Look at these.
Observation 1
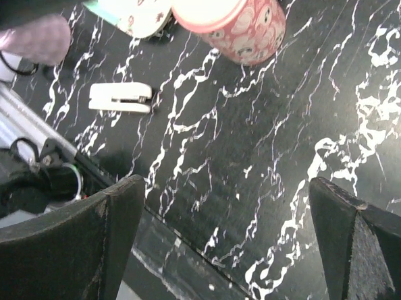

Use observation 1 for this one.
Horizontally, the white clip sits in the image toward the left.
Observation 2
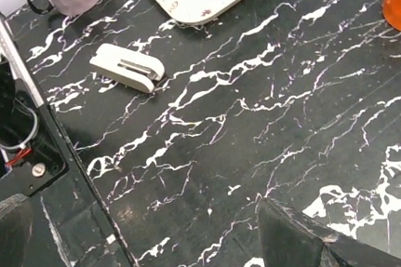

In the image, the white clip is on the left.
